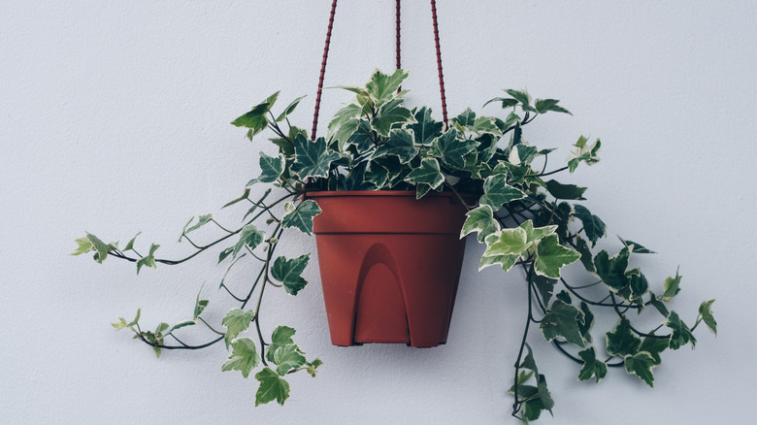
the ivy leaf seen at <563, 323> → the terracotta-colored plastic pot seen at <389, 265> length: 0.190 metres.
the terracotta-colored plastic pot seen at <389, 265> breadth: 0.146 metres.
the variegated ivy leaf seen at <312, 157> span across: 0.043 metres.
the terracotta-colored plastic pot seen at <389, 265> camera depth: 0.702 metres.
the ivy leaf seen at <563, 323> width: 0.050 metres.
